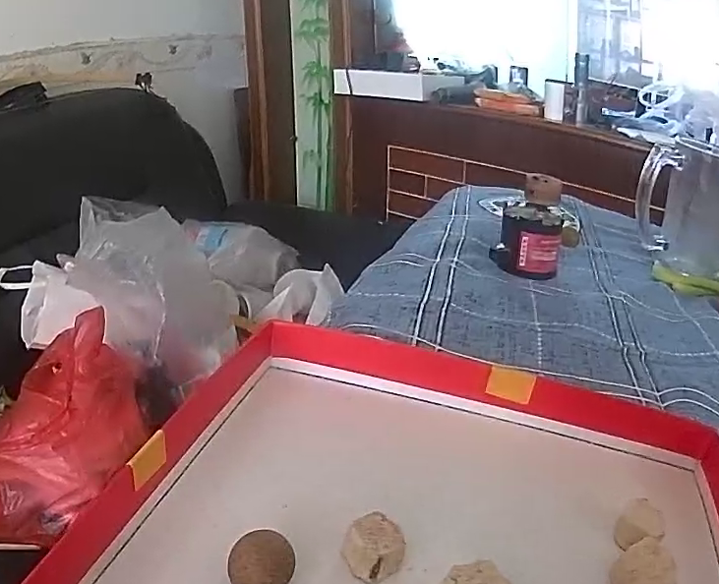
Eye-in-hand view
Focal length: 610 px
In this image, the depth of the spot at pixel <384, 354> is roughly 0.319 m.
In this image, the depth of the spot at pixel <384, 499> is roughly 0.237 m.
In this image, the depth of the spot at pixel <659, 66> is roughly 1.167 m.
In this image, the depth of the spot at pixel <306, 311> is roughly 1.005 m.
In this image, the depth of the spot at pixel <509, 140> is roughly 1.184 m.
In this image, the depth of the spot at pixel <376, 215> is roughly 1.436 m.
